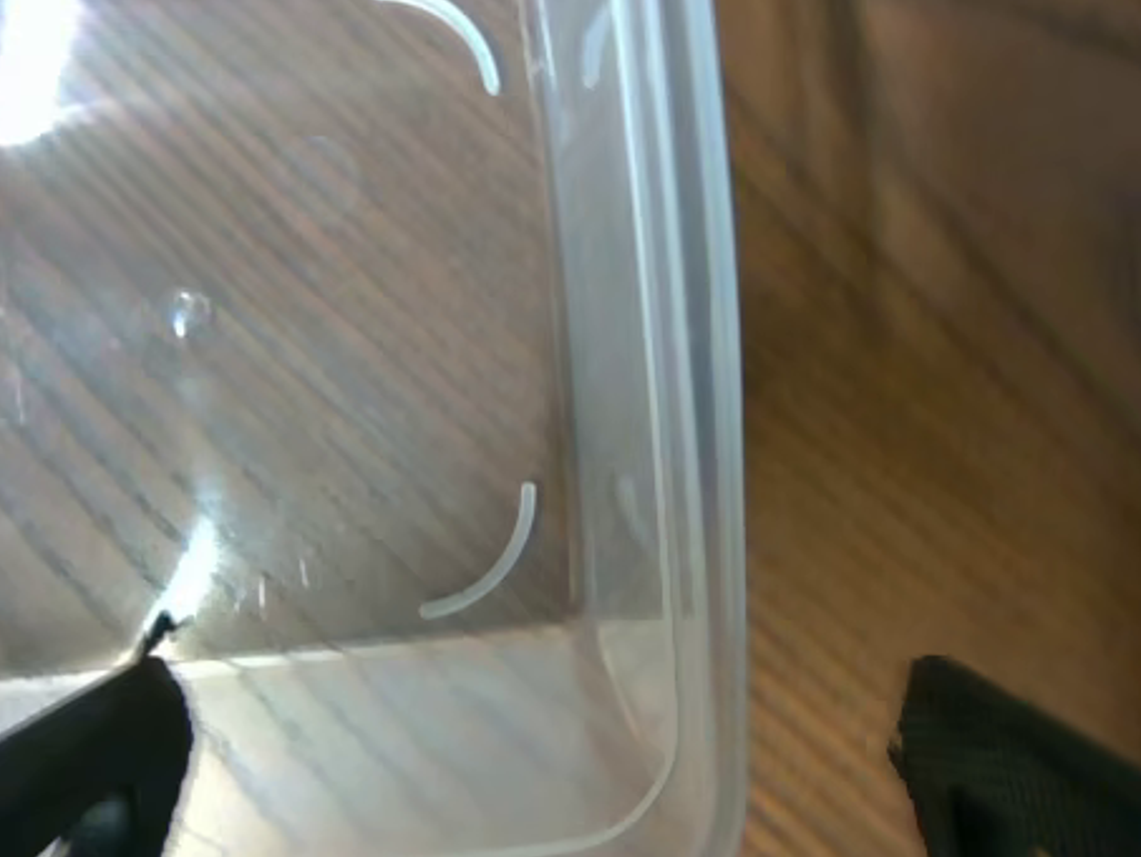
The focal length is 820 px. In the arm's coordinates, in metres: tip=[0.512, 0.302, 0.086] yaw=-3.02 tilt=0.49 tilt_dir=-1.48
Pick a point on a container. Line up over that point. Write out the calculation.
Container: at (238, 344)
Where the gripper would land: (531, 602)
Offset right in the image ~ -0.068 m
Offset up in the image ~ 0.059 m
Image right, in the arm's axes = (cos(yaw), sin(yaw)) = (cos(-3.02), sin(-3.02)) = (-0.993, -0.121)
Image up, in the arm's axes = (-sin(yaw), cos(yaw)) = (0.121, -0.993)
Move = offset right * image right + offset up * image up = -0.068 * (-0.993, -0.121) + 0.059 * (0.121, -0.993) = (0.075, -0.050) m
Goal = tip + move = (0.512, 0.302) + (0.075, -0.050) = (0.587, 0.252) m
Length of the move = sqrt(0.075**2 + (-0.050)**2) = 0.090 m
Lined up already (within 0.02 m)? 0.090 >= 0.02, so no
